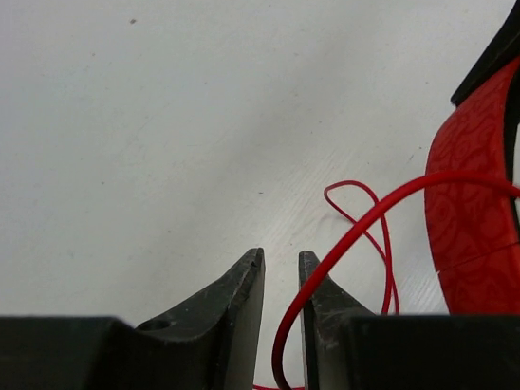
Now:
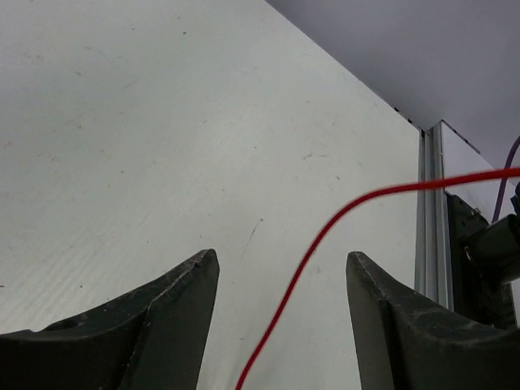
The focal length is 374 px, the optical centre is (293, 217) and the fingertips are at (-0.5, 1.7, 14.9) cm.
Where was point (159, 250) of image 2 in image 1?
[339, 173]
